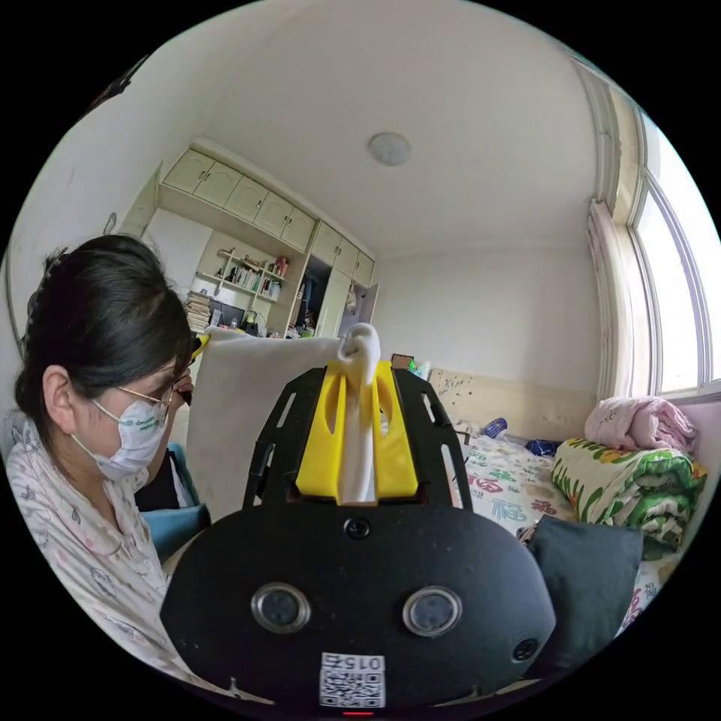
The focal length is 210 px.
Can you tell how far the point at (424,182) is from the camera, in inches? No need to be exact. 161 in
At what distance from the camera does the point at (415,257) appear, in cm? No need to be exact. 708 cm
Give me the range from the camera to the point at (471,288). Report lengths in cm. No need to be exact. 576 cm
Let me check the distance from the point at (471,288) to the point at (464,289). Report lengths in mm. 218 mm
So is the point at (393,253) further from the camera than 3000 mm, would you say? Yes
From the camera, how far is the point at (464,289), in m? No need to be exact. 5.89 m
